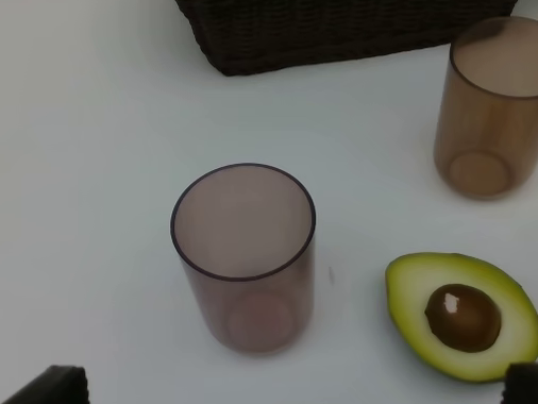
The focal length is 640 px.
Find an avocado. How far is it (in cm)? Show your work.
Location: (463, 314)
Endpoints: (464, 255), (464, 380)
Size in the image = 380 − 255 = 125 px
Real size ≈ 7.2 cm
Distance = focal length × real size / size in the image = 640 × 7.2 / 125 = 36.9 cm
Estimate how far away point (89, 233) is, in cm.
44.1
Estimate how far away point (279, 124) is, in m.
0.489
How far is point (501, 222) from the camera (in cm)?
42.7
